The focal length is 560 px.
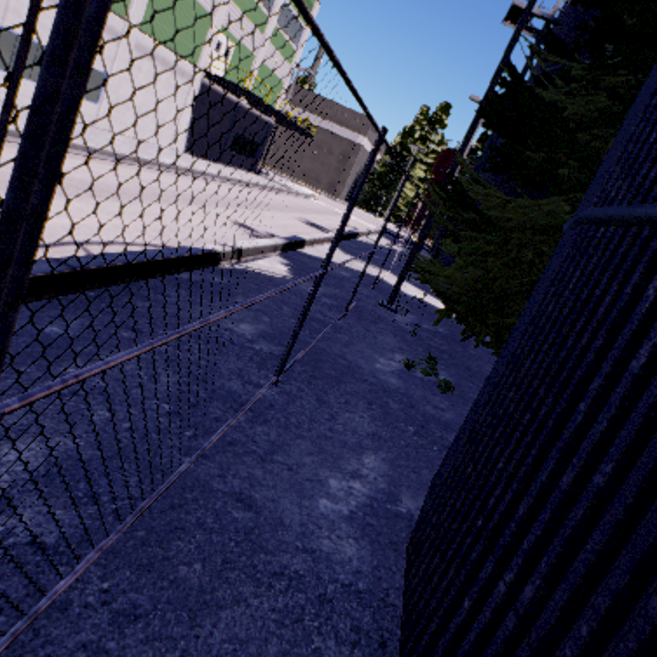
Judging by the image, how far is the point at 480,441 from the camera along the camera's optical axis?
3.92 metres

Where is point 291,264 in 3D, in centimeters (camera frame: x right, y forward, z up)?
(-107, 1639, 191)

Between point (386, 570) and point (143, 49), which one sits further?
point (143, 49)

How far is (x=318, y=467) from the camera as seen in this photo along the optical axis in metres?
5.25

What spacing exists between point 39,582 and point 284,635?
1379 millimetres

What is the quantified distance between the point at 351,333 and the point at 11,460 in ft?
23.9

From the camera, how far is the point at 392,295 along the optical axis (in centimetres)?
1447

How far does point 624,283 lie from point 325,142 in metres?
73.8

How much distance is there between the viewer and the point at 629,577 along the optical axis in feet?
6.21

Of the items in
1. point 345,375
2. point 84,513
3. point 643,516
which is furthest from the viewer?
point 345,375

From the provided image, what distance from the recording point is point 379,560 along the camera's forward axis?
432 centimetres

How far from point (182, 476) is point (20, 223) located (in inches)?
129

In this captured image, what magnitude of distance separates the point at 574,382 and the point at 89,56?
245cm

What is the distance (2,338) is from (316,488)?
148 inches

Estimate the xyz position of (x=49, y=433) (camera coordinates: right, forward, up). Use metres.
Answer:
(-2.05, 4.12, -0.77)

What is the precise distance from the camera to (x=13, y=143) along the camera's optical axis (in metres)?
14.8

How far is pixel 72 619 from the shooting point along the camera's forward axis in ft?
9.21

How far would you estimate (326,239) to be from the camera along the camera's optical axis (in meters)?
23.5

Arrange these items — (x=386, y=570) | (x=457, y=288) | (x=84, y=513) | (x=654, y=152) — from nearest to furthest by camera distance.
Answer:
(x=654, y=152)
(x=84, y=513)
(x=386, y=570)
(x=457, y=288)

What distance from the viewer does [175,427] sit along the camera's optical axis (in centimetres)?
487

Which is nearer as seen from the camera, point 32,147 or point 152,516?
point 32,147

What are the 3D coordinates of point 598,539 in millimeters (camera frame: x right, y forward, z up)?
(1023, 2117, -796)

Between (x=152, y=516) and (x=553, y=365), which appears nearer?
(x=553, y=365)
